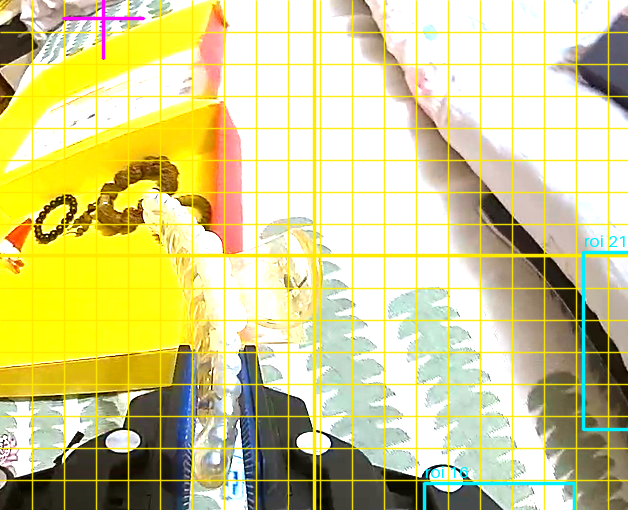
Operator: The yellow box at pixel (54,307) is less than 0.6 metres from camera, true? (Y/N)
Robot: Y
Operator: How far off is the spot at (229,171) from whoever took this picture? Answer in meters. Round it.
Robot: 0.35
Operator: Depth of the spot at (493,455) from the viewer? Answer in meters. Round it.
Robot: 0.24
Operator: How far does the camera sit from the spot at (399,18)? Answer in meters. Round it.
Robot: 0.41
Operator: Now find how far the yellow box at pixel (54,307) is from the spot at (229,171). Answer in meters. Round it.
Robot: 0.21
